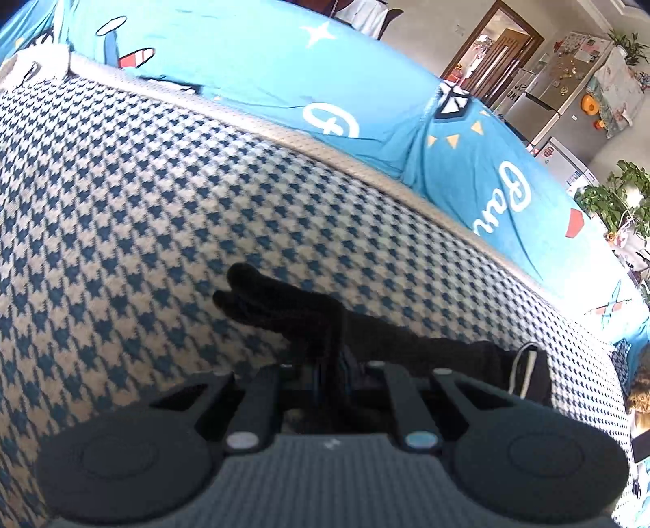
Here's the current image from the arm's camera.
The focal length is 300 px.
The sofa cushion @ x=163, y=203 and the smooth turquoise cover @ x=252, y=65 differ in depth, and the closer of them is the sofa cushion.
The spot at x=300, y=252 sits 270 millimetres from the camera.
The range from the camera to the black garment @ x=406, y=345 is 229 millimetres.
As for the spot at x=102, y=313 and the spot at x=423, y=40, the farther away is the spot at x=423, y=40.
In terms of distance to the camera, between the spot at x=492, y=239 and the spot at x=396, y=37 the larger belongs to the spot at x=396, y=37.
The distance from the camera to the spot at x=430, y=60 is 2987 millimetres.
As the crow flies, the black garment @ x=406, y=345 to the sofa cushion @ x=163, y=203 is 239 millimetres.
